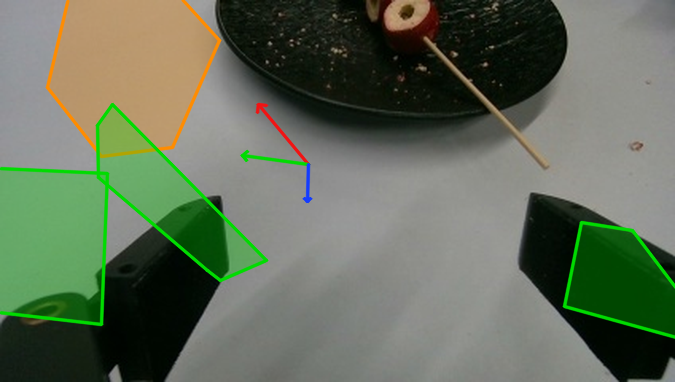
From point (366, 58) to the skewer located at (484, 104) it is 7.4 cm.
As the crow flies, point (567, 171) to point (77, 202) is 22.6 cm.
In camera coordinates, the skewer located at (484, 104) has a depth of 15.7 cm.
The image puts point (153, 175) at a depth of 15.6 cm.
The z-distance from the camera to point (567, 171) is 17.0 cm.
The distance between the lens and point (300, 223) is 14.6 cm.
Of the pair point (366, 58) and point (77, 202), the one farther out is point (366, 58).
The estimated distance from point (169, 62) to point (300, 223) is 13.4 cm.
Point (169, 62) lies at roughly 20.2 cm from the camera.
